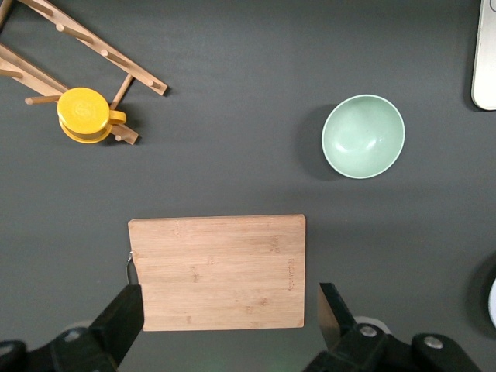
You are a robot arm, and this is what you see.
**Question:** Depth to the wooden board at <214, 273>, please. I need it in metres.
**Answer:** 0.583

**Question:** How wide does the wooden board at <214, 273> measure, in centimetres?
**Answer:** 32.5

